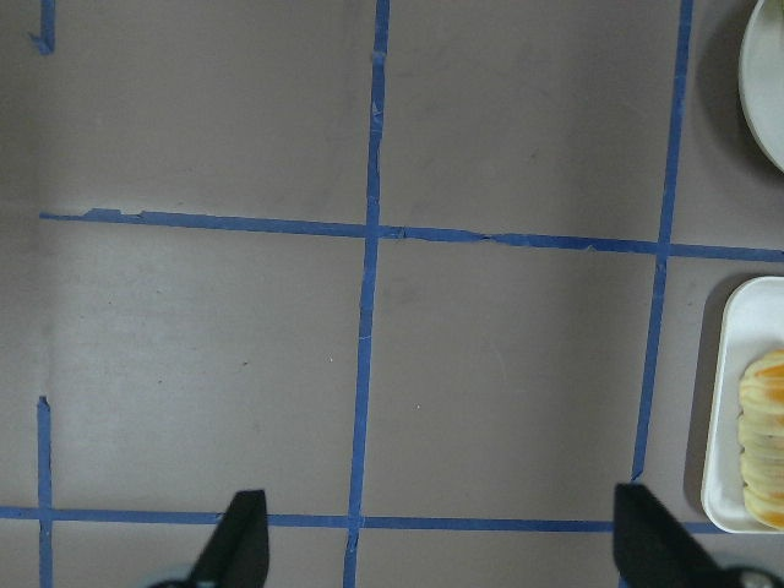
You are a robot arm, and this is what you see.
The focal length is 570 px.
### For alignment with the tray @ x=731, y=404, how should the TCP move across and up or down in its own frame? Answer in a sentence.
You'd move 27.4 centimeters to the right and 6.6 centimeters down.

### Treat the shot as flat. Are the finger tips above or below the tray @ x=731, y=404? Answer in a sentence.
In the shot, the finger tips are below the tray @ x=731, y=404.

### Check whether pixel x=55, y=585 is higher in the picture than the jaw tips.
No.

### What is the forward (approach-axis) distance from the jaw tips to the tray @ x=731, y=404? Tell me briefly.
Around 31.5 centimeters to go.

